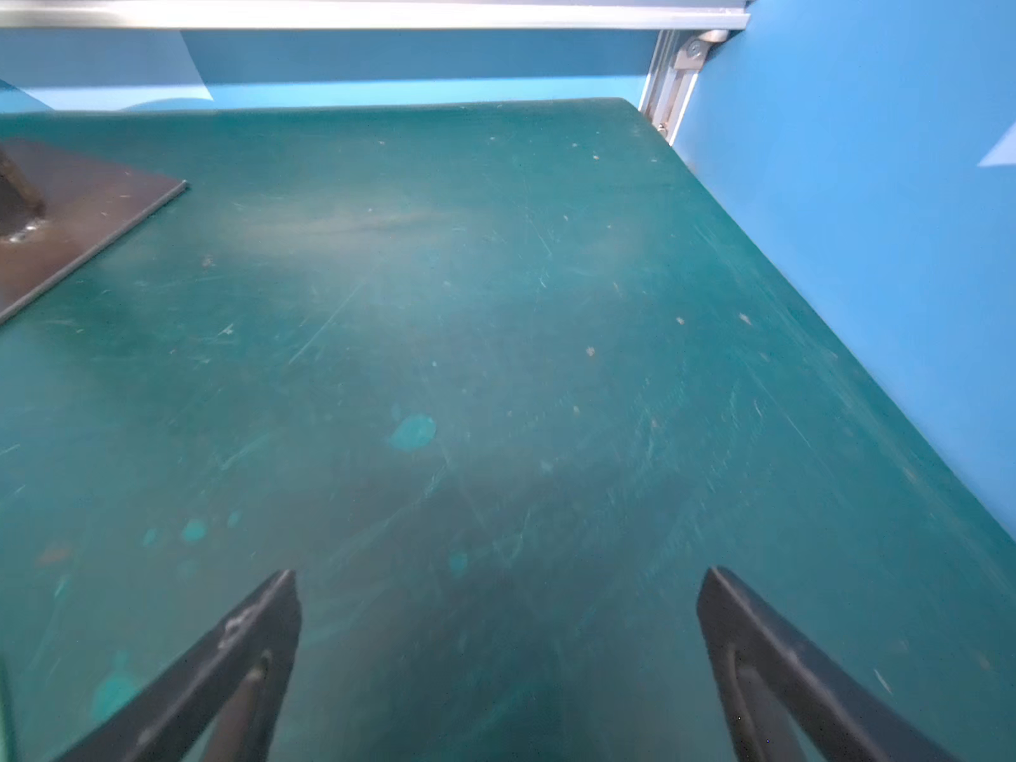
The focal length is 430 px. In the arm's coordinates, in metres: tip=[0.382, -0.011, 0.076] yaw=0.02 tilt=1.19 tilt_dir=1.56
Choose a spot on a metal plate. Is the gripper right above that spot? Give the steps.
Metal plate: pixel (15, 264)
Spot straight below the gripper: (494, 659)
Error right in the picture ≈ -0.269 m
Error up in the picture ≈ 0.164 m
Picture right, in the arm's axes = (cos(yaw), sin(yaw)) = (cos(0.02), sin(0.02)) = (1.000, 0.020)
Picture up, in the arm's axes = (-sin(yaw), cos(yaw)) = (-0.020, 1.000)
Move = error right · picture right + error up · picture up = -0.269 · (1.000, 0.020) + 0.164 · (-0.020, 1.000) = (-0.272, 0.159) m
Target = tip + move = (0.382, -0.011) + (-0.272, 0.159) = (0.110, 0.148) m
Length of the move = √((-0.272)² + 0.159²) = 0.315 m
Lined up (within 0.02 m)? 0.315 ≥ 0.02, so no
